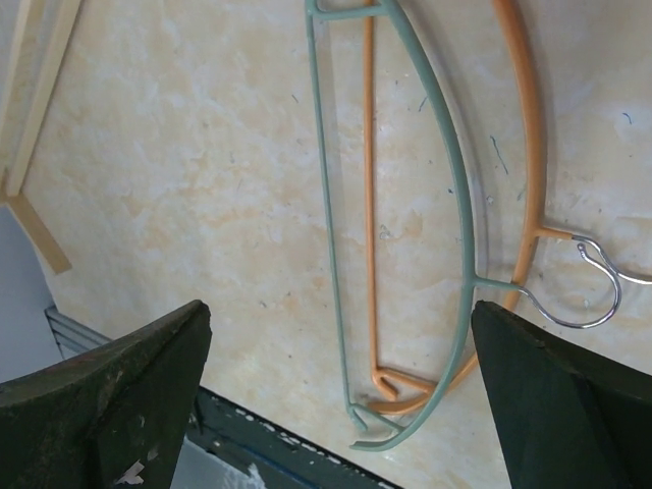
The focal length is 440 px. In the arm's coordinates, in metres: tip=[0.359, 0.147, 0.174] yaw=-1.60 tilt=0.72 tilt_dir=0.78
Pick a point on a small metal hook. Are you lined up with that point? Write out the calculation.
Small metal hook: at (642, 279)
Where the gripper would land if lowered vertically: (485, 198)
Offset right in the picture ≈ 0.091 m
Offset up in the picture ≈ -0.032 m
Picture right, in the arm's axes = (cos(yaw), sin(yaw)) = (cos(-1.60), sin(-1.60)) = (-0.029, -1.000)
Picture up, in the arm's axes = (-sin(yaw), cos(yaw)) = (1.000, -0.029)
Move = offset right * picture right + offset up * picture up = 0.091 * (-0.029, -1.000) + (-0.032) * (1.000, -0.029) = (-0.035, -0.090) m
Goal = tip + move = (0.359, 0.147) + (-0.035, -0.090) = (0.324, 0.057) m
Distance to move = sqrt((-0.035)^2 + (-0.090)^2) = 0.097 m
Lined up (within 0.02 m)? 0.097 >= 0.02, so no
